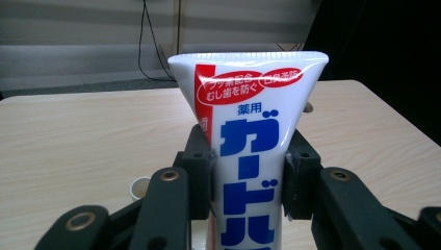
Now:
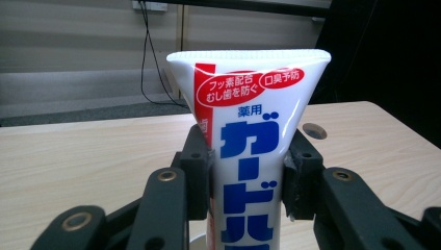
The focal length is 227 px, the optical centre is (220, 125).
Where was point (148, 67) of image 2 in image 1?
[145, 42]
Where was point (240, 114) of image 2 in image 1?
moved
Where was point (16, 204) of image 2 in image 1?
[42, 159]
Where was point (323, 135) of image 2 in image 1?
[310, 110]
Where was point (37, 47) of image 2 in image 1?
[32, 19]
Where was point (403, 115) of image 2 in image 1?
[391, 95]
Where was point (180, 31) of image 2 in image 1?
[177, 6]
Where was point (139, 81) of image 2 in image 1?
[137, 57]
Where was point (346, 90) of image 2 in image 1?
[340, 70]
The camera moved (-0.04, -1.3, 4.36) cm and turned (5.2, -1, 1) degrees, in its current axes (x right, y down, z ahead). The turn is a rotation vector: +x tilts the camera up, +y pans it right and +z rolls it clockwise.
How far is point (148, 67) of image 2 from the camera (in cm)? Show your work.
Match in image 1: (145, 42)
Lens distortion: small
With the camera's turn undone = (145, 42) rotated by (-5.2, 1, -1) degrees = (150, 66)
Disparity in x = 150 - 148 = 2 px, too small to triangulate
Estimated depth ~ 133.3 cm
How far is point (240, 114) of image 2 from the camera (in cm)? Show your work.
Match in image 1: it moved, so can't triangulate
Estimated depth ~ 7.8 cm
